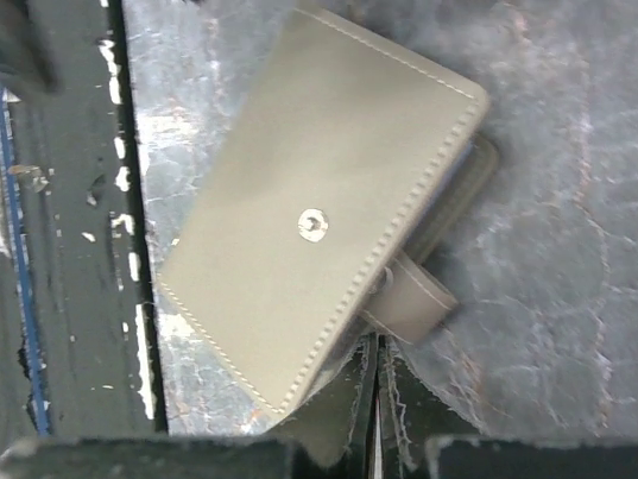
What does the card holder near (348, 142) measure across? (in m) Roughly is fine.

0.08 meters

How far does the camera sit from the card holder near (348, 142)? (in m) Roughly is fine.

0.14 meters

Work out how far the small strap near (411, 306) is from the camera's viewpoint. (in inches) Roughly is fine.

6 inches

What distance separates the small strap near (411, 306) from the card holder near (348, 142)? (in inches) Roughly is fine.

2 inches

